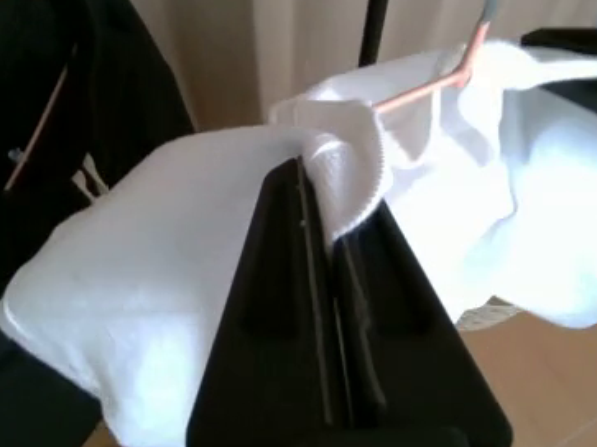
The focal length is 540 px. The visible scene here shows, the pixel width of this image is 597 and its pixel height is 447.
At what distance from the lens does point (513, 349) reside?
134.6cm

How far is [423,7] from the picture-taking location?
0.931 meters

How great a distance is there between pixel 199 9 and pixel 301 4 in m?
0.160

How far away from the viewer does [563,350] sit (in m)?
1.340

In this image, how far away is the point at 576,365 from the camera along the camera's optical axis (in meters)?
1.322

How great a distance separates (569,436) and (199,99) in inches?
43.04

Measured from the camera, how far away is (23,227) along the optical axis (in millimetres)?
401

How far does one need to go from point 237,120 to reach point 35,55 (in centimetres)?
54.7

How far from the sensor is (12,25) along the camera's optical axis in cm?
40.9

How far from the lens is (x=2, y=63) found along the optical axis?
0.411 metres

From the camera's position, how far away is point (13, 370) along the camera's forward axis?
43.4cm

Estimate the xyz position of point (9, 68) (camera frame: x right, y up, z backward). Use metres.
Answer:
(-0.235, 0.126, -0.418)

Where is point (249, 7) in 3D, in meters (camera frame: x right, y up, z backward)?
(-0.071, 0.307, -0.746)

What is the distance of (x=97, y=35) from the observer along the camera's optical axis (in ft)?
1.476

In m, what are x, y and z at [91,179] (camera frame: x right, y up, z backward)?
(-0.192, 0.041, -0.486)
